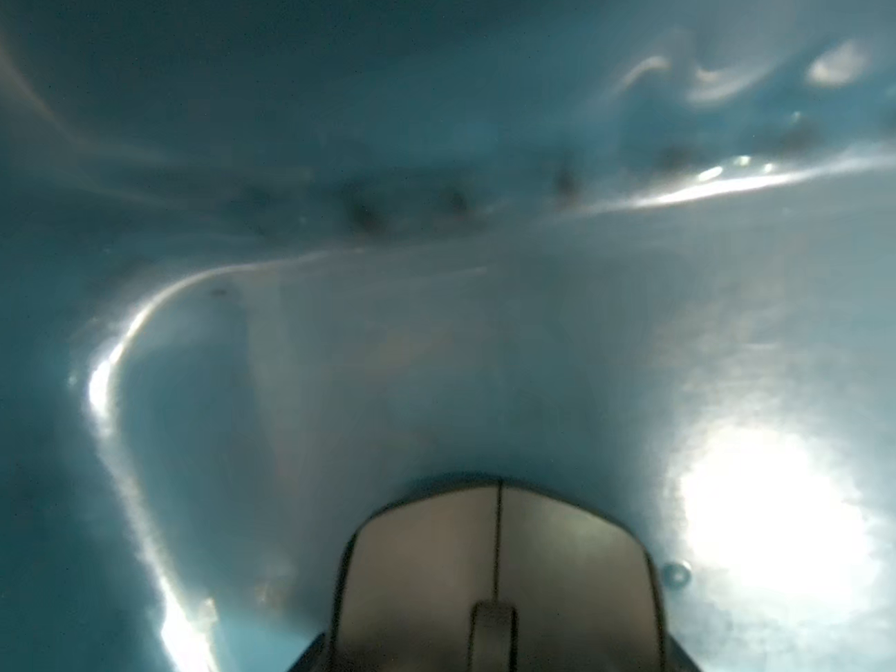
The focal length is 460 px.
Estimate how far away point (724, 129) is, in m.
0.064
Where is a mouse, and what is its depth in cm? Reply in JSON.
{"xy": [499, 644], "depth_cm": 7.1}
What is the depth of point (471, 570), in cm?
7.4
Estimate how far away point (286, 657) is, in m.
0.102
